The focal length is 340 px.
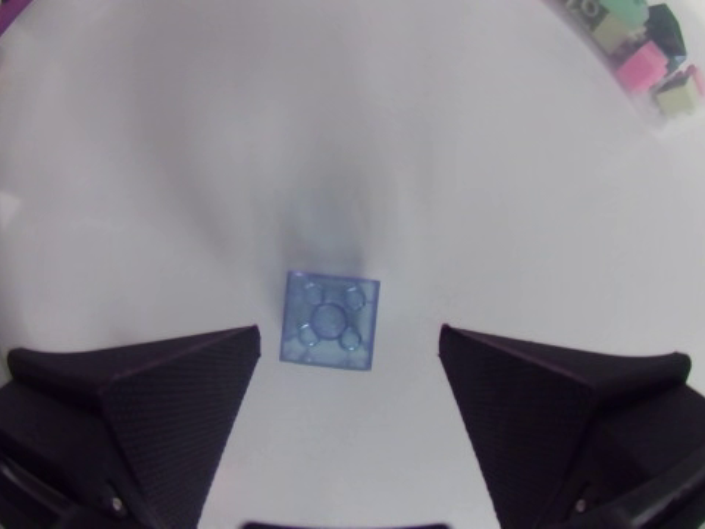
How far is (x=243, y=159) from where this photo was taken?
5.50 inches

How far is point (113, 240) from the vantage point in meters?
0.136

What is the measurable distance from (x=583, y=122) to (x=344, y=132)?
0.450 feet

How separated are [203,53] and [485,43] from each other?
0.523 ft

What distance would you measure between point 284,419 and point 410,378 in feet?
0.184

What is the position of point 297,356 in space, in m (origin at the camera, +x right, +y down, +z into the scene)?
(-0.019, 0.031, 0.110)

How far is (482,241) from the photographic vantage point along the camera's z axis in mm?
137

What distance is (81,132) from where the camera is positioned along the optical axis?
14.2cm

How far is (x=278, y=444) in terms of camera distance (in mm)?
128

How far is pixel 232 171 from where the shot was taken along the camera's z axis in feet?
0.457

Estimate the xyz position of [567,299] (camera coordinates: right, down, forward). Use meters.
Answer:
(0.102, 0.018, 0.135)

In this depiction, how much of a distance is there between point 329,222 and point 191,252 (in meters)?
0.063

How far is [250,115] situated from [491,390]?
148mm

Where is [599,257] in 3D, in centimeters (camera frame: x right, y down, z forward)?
(12.6, -0.2, 13.7)

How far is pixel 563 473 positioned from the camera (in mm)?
45

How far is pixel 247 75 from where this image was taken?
0.472 ft

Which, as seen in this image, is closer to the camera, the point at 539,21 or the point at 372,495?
the point at 372,495

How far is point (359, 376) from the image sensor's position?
0.432 feet

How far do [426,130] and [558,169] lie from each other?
72 millimetres

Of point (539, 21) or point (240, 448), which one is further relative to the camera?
point (539, 21)
